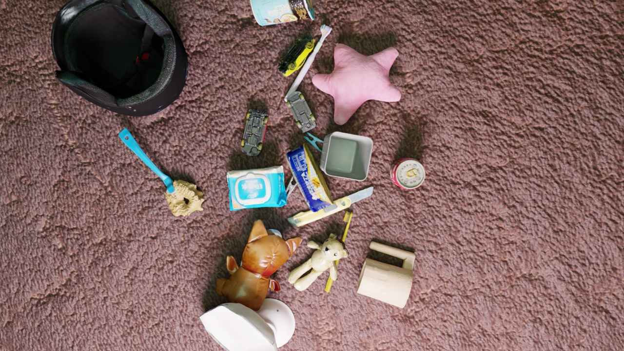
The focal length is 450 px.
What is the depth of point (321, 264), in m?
0.96
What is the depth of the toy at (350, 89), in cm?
96.6
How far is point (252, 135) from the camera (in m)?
0.99
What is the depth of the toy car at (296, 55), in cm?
98.8
